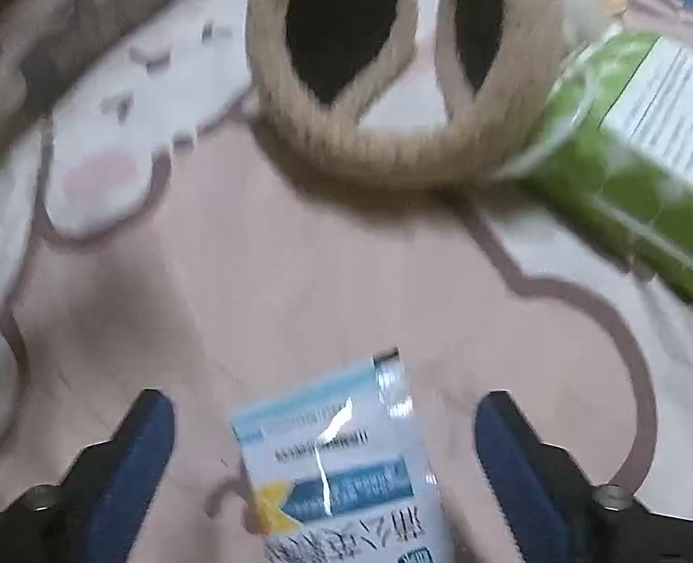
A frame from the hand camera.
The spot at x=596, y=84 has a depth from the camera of 184 mm.
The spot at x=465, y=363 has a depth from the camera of 188 mm.
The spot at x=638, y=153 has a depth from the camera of 169 mm.
